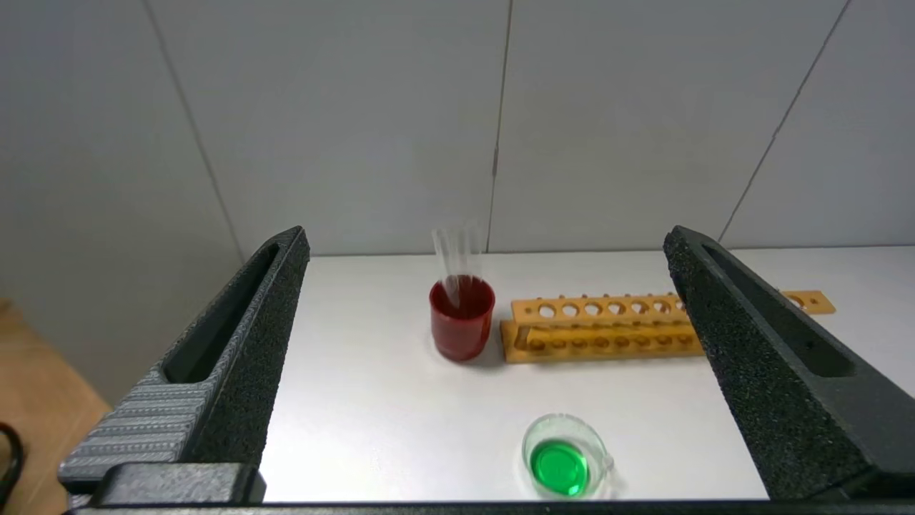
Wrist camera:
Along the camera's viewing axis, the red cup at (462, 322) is 54.7 centimetres out.
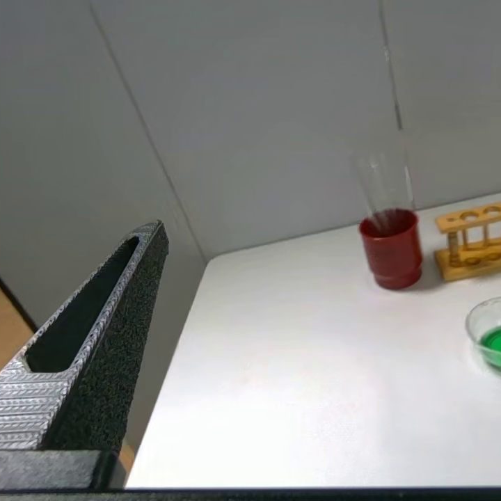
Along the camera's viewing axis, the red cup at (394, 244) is 58.5 centimetres out.
